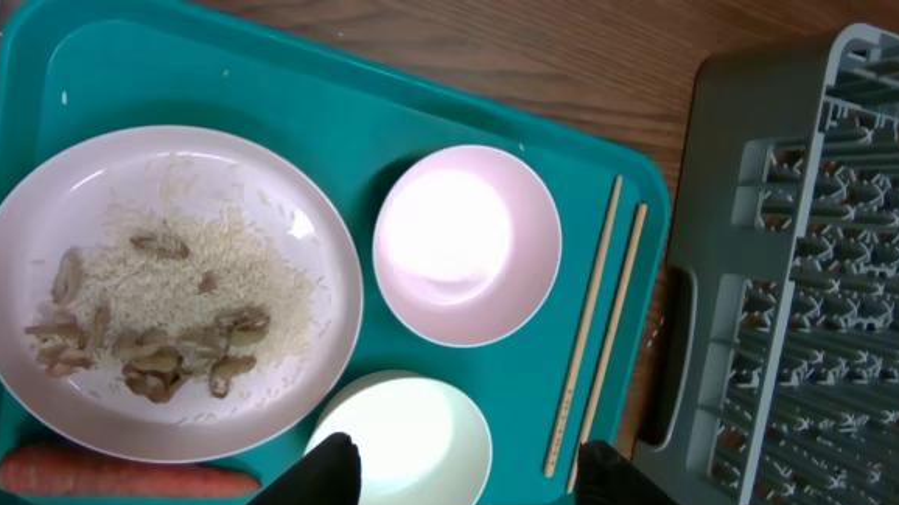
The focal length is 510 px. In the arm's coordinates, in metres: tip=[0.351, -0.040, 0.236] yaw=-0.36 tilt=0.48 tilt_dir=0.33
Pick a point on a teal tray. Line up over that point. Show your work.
Teal tray: at (145, 61)
Where the gripper would land: (326, 278)
Gap right in the picture ~ -0.089 m
Gap up in the picture ~ 0.120 m
Picture right, in the arm's axes = (cos(yaw), sin(yaw)) = (cos(-0.36), sin(-0.36)) = (0.936, -0.352)
Picture up, in the arm's axes = (-sin(yaw), cos(yaw)) = (0.352, 0.936)
Move = gap right * picture right + gap up * picture up = -0.089 * (0.936, -0.352) + 0.120 * (0.352, 0.936) = (-0.041, 0.144) m
New position = tip + move = (0.351, -0.040) + (-0.041, 0.144) = (0.310, 0.104) m
Length of the move = sqrt((-0.041)**2 + 0.144**2) = 0.150 m
Lined up before moving (within 0.02 m)? 0.150 >= 0.02, so no
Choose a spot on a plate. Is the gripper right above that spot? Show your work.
Plate: at (154, 170)
Where the gripper would land: (326, 278)
Gap right in the picture ~ -0.088 m
Gap up in the picture ~ 0.063 m
Picture right, in the arm's axes = (cos(yaw), sin(yaw)) = (cos(-0.36), sin(-0.36)) = (0.936, -0.352)
Picture up, in the arm's axes = (-sin(yaw), cos(yaw)) = (0.352, 0.936)
Move = gap right * picture right + gap up * picture up = -0.088 * (0.936, -0.352) + 0.063 * (0.352, 0.936) = (-0.060, 0.090) m
New position = tip + move = (0.351, -0.040) + (-0.060, 0.090) = (0.291, 0.050) m
Length of the move = sqrt((-0.060)**2 + 0.090**2) = 0.108 m
Lined up (within 0.02 m)? 0.108 >= 0.02, so no
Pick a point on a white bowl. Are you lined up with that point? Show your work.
White bowl: at (465, 255)
Where the gripper would land: (326, 278)
Gap right in the picture ~ 0.092 m
Gap up in the picture ~ 0.011 m
Picture right, in the arm's axes = (cos(yaw), sin(yaw)) = (cos(-0.36), sin(-0.36)) = (0.936, -0.352)
Picture up, in the arm's axes = (-sin(yaw), cos(yaw)) = (0.352, 0.936)
Move = gap right * picture right + gap up * picture up = 0.092 * (0.936, -0.352) + 0.011 * (0.352, 0.936) = (0.090, -0.022) m
New position = tip + move = (0.351, -0.040) + (0.090, -0.022) = (0.441, -0.062) m
Length of the move = sqrt(0.090**2 + (-0.022)**2) = 0.093 m
Lined up (within 0.02 m)? 0.093 >= 0.02, so no
